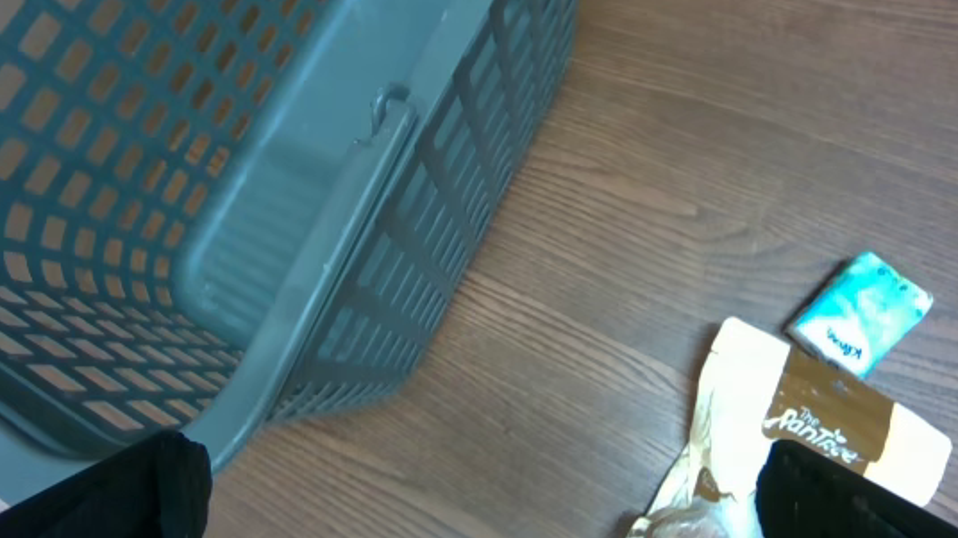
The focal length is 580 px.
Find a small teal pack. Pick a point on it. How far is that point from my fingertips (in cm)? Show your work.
Where the fingertips would meet: pixel (471, 466), depth ≈ 9.5 cm
Small teal pack: pixel (871, 304), depth ≈ 37.7 cm
Forward = object depth − fingertip depth = 37.7 − 9.5 = 28.2 cm
Right of the fingertips ≈ 25.9 cm
Down from the fingertips ≈ -0.5 cm
Straight-line distance = √(forward² + right² + down²) = √(28.2² + 25.9² + (-0.5)²) = 38.3 cm
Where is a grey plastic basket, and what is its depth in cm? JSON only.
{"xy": [222, 117], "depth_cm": 47.2}
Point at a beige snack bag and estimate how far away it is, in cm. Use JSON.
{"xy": [774, 395], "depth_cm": 35.8}
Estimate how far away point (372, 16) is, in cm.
52.6
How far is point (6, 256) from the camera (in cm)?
35.0
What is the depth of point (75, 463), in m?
0.185
